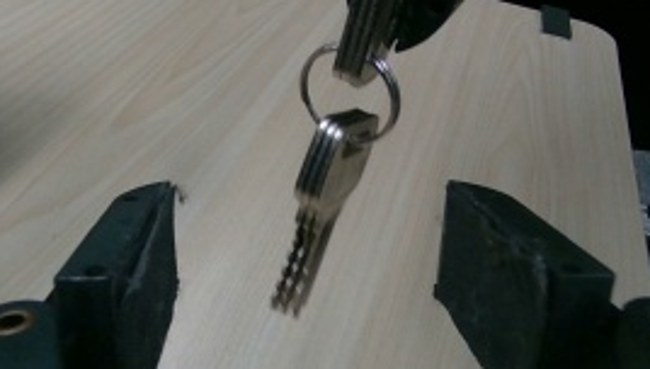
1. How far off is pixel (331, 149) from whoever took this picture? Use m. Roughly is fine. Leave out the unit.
0.09
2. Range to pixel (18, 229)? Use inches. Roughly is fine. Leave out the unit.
8
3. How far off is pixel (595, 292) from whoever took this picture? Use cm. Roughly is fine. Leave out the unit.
7
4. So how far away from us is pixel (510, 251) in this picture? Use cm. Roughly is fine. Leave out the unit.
8
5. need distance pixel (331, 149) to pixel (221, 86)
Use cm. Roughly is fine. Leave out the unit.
21
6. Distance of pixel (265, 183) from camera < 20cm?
No.
